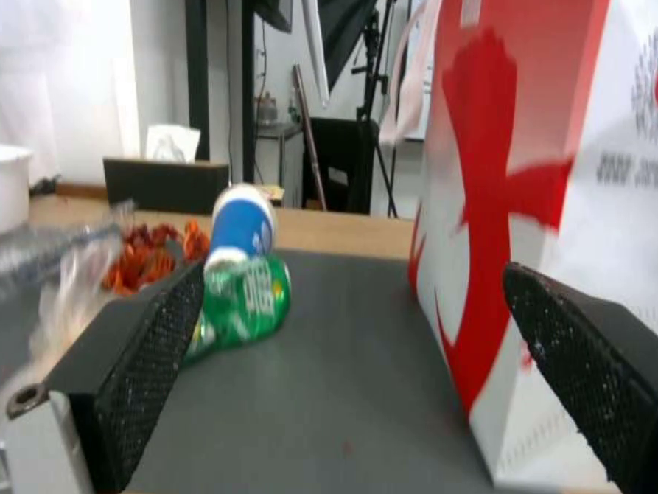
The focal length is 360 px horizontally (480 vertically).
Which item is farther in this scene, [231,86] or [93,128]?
[231,86]

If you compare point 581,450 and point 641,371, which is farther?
point 581,450

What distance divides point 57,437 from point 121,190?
772 mm

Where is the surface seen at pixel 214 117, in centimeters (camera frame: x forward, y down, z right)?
(111.1, -30.3, -36.0)

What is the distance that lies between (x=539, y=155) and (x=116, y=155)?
2.776ft

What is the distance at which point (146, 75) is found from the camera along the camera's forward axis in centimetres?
81.6

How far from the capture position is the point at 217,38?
109.6 cm

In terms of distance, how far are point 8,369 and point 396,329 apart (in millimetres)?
365

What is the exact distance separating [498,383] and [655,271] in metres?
0.095

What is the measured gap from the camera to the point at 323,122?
106.19 inches

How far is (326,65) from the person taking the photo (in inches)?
48.94

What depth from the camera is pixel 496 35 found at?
23.0 centimetres

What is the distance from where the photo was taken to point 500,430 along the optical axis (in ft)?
0.724

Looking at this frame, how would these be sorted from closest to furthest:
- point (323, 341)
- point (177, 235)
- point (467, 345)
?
point (467, 345) < point (323, 341) < point (177, 235)

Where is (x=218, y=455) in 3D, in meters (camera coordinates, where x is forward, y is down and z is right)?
(0.240, 0.107, -0.075)

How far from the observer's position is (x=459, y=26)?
270mm

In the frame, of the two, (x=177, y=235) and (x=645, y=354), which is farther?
(x=177, y=235)

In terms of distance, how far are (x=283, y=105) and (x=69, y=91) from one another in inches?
79.73

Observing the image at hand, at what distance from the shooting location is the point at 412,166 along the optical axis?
264.5cm

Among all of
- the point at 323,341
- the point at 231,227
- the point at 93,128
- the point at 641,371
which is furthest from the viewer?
the point at 93,128

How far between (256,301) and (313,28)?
102.6 centimetres

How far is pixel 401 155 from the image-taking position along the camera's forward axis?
261.8 centimetres

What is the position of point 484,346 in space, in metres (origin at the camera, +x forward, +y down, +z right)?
(0.244, 0.051, 0.106)
